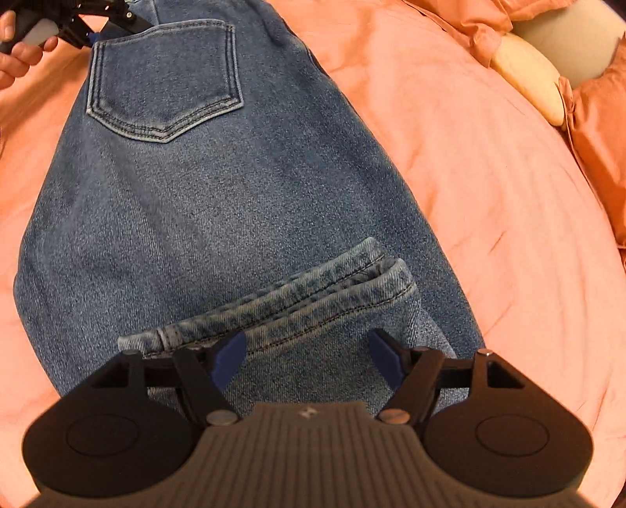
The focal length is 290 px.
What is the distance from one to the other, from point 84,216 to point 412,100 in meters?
0.31

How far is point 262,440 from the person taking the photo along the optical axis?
0.05m

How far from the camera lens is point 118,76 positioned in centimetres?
15.9

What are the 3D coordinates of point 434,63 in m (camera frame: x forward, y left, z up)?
(0.301, -0.169, 0.277)

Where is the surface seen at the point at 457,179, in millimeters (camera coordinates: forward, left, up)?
(229, -130, 76)

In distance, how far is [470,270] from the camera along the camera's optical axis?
20.0 cm

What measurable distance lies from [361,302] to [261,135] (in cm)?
13.9

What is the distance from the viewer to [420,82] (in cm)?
27.1

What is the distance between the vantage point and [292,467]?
42mm

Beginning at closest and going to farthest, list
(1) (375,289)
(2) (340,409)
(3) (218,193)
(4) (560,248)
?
(2) (340,409) < (1) (375,289) < (3) (218,193) < (4) (560,248)

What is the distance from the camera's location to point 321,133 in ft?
0.67

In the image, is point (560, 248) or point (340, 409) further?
point (560, 248)

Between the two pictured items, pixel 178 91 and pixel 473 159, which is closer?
pixel 178 91

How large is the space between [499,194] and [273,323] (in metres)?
0.24

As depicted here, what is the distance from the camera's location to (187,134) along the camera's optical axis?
0.18 meters

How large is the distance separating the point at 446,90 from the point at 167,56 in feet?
1.01

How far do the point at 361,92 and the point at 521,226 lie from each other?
0.671 ft

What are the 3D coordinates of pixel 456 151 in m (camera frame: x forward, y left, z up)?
(0.242, -0.141, 0.111)

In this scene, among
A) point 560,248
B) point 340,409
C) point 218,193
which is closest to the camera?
point 340,409

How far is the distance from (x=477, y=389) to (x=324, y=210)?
146 millimetres

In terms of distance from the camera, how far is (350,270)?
0.548ft

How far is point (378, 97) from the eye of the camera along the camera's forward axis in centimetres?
24.3
